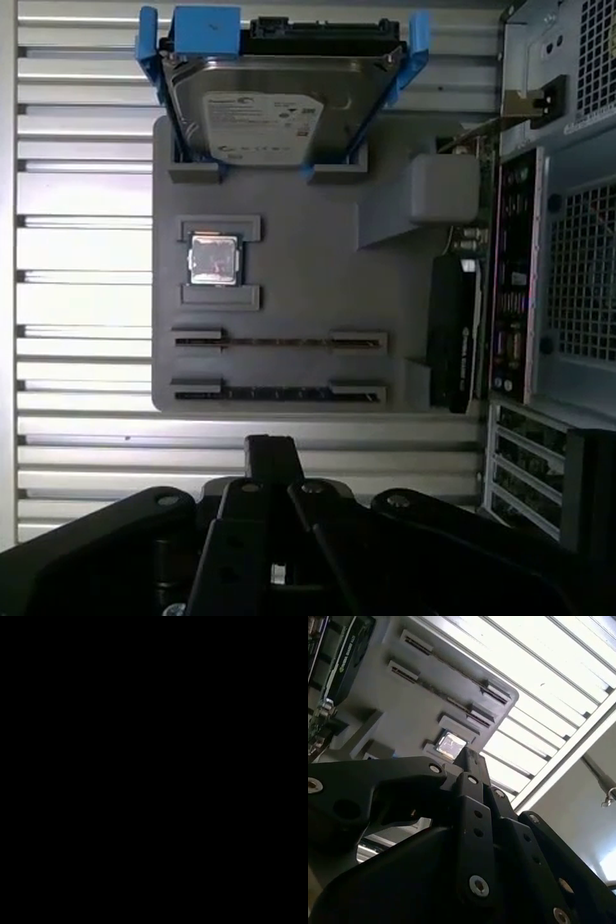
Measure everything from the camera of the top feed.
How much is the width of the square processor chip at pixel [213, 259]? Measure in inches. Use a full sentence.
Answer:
The square processor chip at pixel [213, 259] is roughly 1.4 inches across.
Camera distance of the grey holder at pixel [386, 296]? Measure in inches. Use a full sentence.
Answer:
Seen from the camera, the grey holder at pixel [386, 296] lies at a depth of 13.9 inches.
